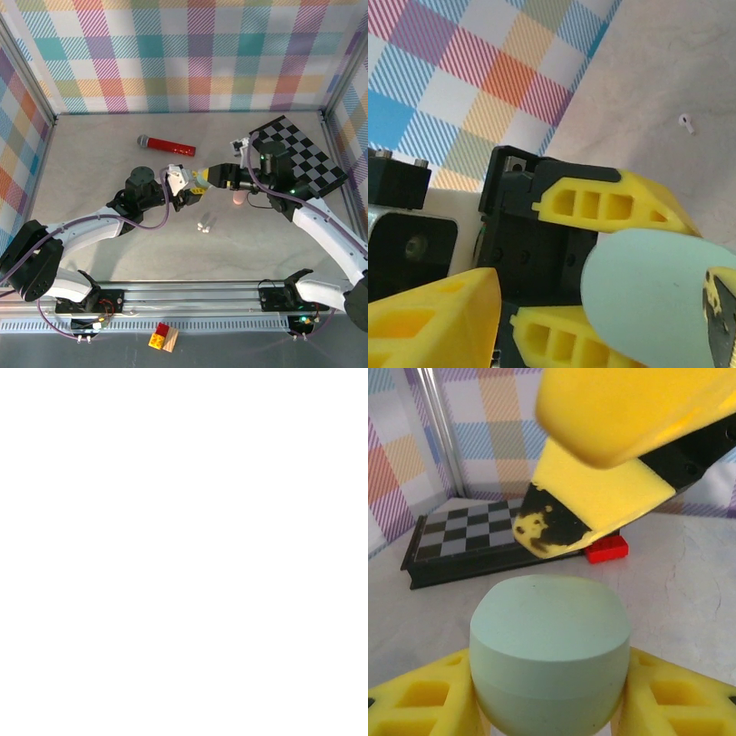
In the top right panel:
**Question:** what's the forward distance to the white earbud at pixel (x=686, y=122) from the fingertips along the gripper's pointing direction
(in cm)
**Answer:** 35.2

**Question:** Left or right: which way must the jaws travel to line up with the white earbud at pixel (x=686, y=122)?
**Answer:** right

